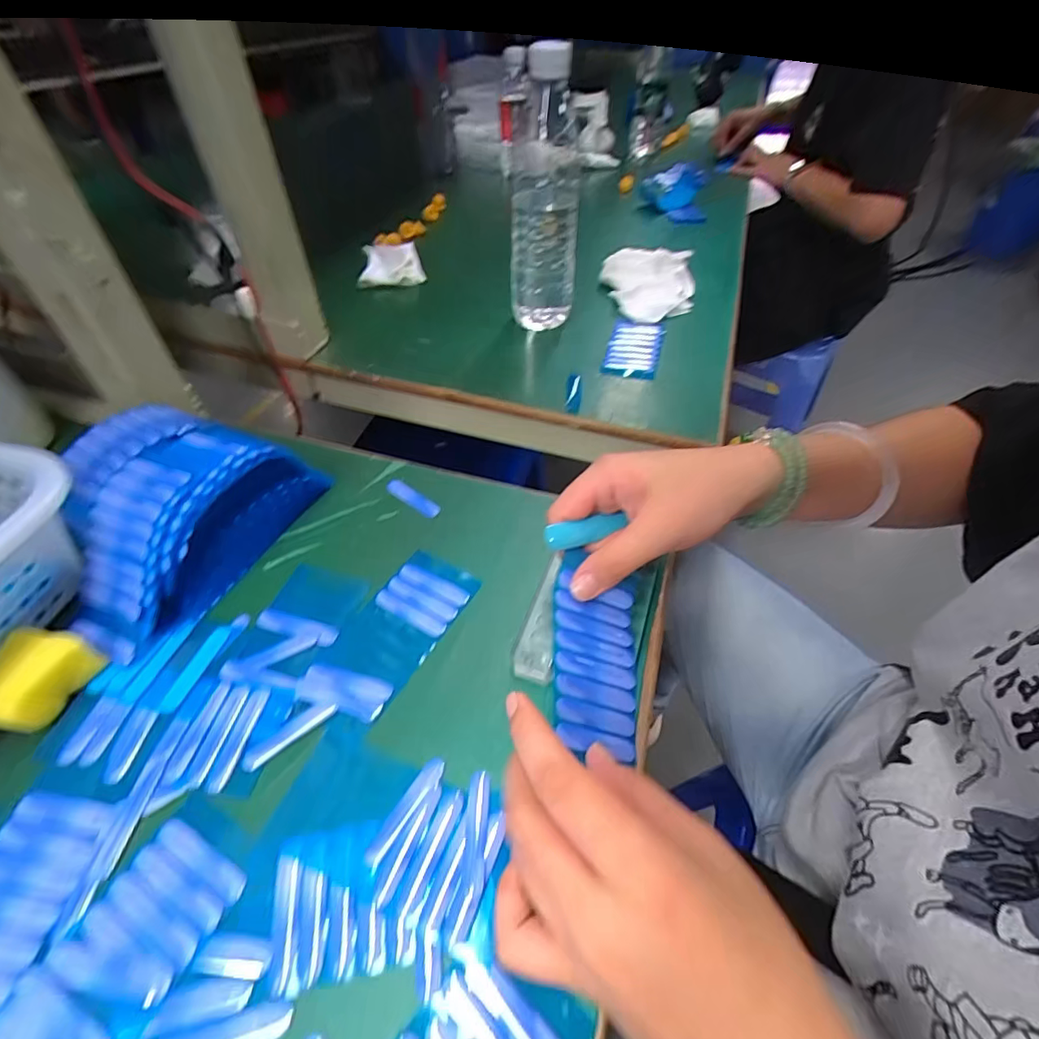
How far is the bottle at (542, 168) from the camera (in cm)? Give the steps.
Edges: (546, 40), (546, 331)
Real span ≈ 28.7 cm
Span in pixels = 331 - 40 = 291 px
Focal length ≈ 500 px
Distance from the camera = focal length × real span / span in pixels = 500 × 28.7 / 291 = 49.3 cm
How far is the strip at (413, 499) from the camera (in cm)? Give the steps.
Edges: (387, 482), (437, 515)
Real span ≈ 4.5 cm
Span in pixels = √((437 - 387)² + (515 - 482)²) = 60 px
Distance from the camera = focal length × real span / span in pixels = 500 × 4.5 / 60 = 37.5 cm
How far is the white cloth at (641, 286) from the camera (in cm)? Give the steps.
Edges: (599, 281), (695, 281)
Real span ≈ 11.7 cm
Span in pixels = 695 - 599 = 96 px
Distance from the camera = focal length × real span / span in pixels = 500 × 11.7 / 96 = 60.9 cm
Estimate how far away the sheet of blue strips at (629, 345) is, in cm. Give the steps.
Edges: (639, 323), (626, 378)
Real span ≈ 6.0 cm
Span in pixels = √((639 - 626)² + (378 - 323)²) = 57 px
Distance from the camera = focal length × real span / span in pixels = 500 × 6.0 / 57 = 52.6 cm
